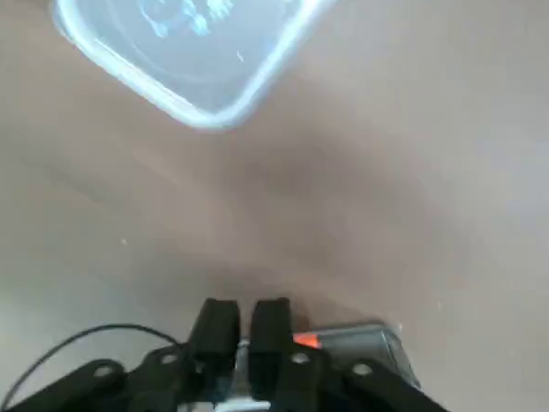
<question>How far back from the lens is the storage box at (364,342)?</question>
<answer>24.8 cm.</answer>
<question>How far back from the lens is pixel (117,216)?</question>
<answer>23.3 cm.</answer>
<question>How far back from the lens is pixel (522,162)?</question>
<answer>21.0 cm.</answer>
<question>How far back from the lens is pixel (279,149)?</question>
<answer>21.1 cm.</answer>
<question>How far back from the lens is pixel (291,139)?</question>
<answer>20.9 cm.</answer>
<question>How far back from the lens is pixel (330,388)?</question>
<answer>9.4 cm.</answer>
